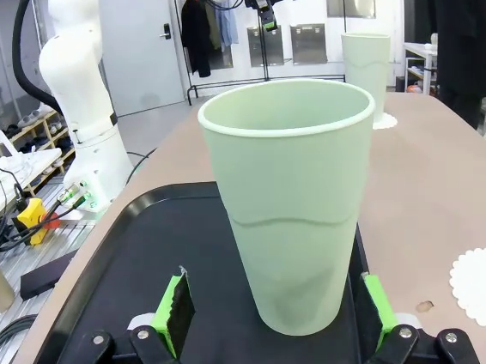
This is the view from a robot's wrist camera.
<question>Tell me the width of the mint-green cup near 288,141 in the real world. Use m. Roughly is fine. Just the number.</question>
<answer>0.07</answer>
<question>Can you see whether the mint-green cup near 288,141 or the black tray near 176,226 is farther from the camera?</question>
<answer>black tray</answer>
